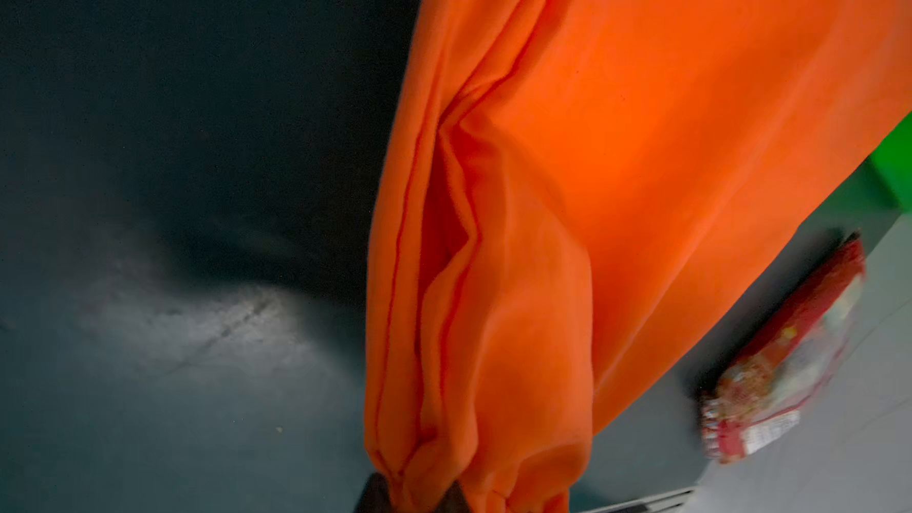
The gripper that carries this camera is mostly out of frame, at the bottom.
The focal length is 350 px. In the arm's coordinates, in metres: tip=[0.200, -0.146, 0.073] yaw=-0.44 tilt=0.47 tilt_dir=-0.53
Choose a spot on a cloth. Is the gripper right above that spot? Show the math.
Cloth: pixel (619, 146)
Where the gripper would land: (345, 357)
Gap right in the image: about 0.131 m
Gap up in the image: about 0.072 m
Image right, in the arm's axes = (cos(yaw), sin(yaw)) = (cos(-0.44), sin(-0.44)) = (0.905, -0.426)
Image up, in the arm's axes = (-sin(yaw), cos(yaw)) = (0.426, 0.905)
Move = gap right * image right + gap up * image up = 0.131 * (0.905, -0.426) + 0.072 * (0.426, 0.905) = (0.149, 0.009) m
Target = tip + move = (0.200, -0.146) + (0.149, 0.009) = (0.349, -0.137) m
Distance to move = sqrt(0.149^2 + 0.009^2) = 0.149 m
Lined up (within 0.02 m)? 0.149 >= 0.02, so no
